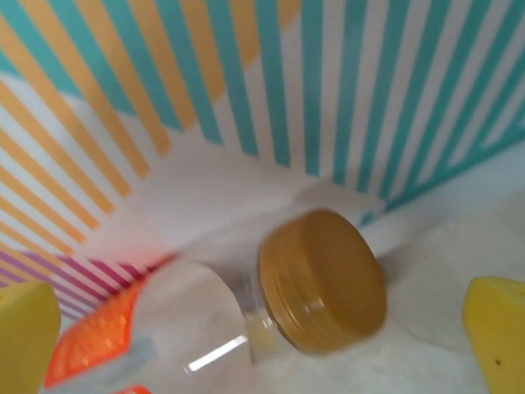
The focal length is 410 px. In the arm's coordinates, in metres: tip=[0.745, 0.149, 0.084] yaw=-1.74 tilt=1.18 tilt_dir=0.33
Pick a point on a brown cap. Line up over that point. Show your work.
Brown cap: at (321, 281)
Spot straight below the gripper: (325, 306)
Error right in the image ~ 0.001 m
Error up in the image ~ 0.006 m
Image right, in the arm's axes = (cos(yaw), sin(yaw)) = (cos(-1.74), sin(-1.74)) = (-0.168, -0.986)
Image up, in the arm's axes = (-sin(yaw), cos(yaw)) = (0.986, -0.168)
Move = error right * image right + error up * image up = 0.001 * (-0.168, -0.986) + 0.006 * (0.986, -0.168) = (0.006, -0.002) m
Target = tip + move = (0.745, 0.149) + (0.006, -0.002) = (0.751, 0.147) m
Distance to move = sqrt(0.006**2 + (-0.002)**2) = 0.006 m
Lined up before moving (within 0.02 m)? 0.006 < 0.02, so yes
